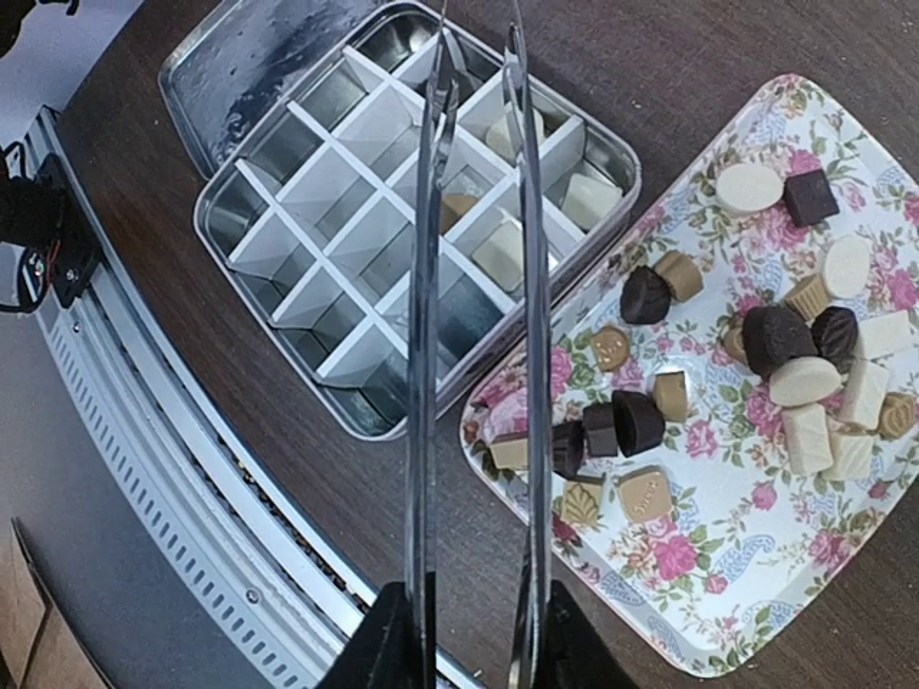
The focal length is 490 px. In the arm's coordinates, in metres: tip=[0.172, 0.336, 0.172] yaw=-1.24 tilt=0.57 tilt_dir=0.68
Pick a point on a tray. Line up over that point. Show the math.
Tray: at (710, 580)
Where the gripper would land: (539, 479)
Gap right in the image ≈ 0.094 m
Gap up in the image ≈ -0.061 m
Image right, in the arm's axes = (cos(yaw), sin(yaw)) = (cos(-1.24), sin(-1.24)) = (0.325, -0.946)
Image up, in the arm's axes = (-sin(yaw), cos(yaw)) = (0.946, 0.325)
Move = gap right × image right + gap up × image up = 0.094 × (0.325, -0.946) + (-0.061) × (0.946, 0.325) = (-0.027, -0.109) m
Goal = tip + move = (0.172, 0.336) + (-0.027, -0.109) = (0.145, 0.227) m
Distance to move = √((-0.027)² + (-0.109)²) = 0.112 m
Lined up before the move (within 0.02 m)? 0.112 ≥ 0.02, so no
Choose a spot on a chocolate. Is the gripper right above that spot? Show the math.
Chocolate: at (646, 297)
Where the gripper would land: (539, 479)
Gap right in the image ≈ 0.055 m
Gap up in the image ≈ 0.087 m
Image right, in the arm's axes = (cos(yaw), sin(yaw)) = (cos(-1.24), sin(-1.24)) = (0.325, -0.946)
Image up, in the arm's axes = (-sin(yaw), cos(yaw)) = (0.946, 0.325)
Move = gap right × image right + gap up × image up = 0.055 × (0.325, -0.946) + 0.087 × (0.946, 0.325) = (0.100, -0.024) m
Goal = tip + move = (0.172, 0.336) + (0.100, -0.024) = (0.272, 0.312) m
Distance to move = √(0.100² + (-0.024)²) = 0.103 m
Lined up (within 0.02 m)? 0.103 ≥ 0.02, so no
